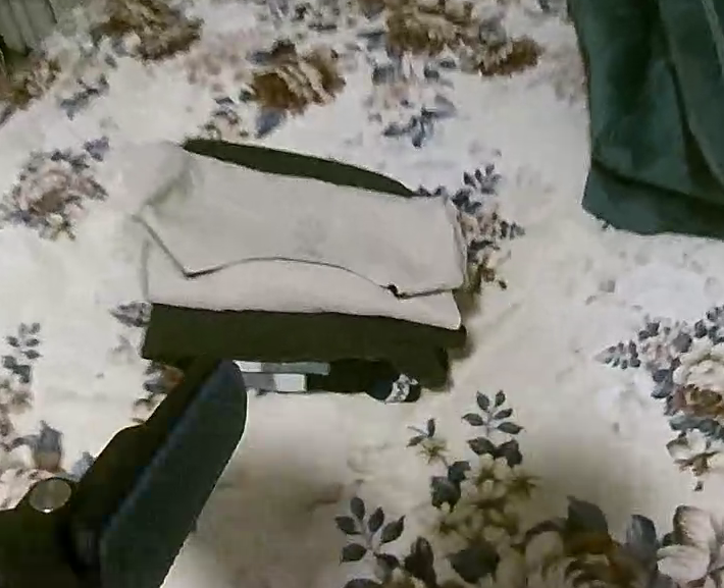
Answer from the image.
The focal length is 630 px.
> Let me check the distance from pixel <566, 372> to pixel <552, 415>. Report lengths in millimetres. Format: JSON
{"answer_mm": 54}
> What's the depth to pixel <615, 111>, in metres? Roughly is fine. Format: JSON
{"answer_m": 0.65}
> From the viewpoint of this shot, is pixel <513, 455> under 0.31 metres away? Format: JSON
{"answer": false}
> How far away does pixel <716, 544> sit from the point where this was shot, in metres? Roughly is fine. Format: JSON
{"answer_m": 0.51}
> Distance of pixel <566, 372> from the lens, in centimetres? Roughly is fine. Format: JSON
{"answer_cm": 64}
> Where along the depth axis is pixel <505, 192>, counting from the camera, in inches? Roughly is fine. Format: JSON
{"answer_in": 30}
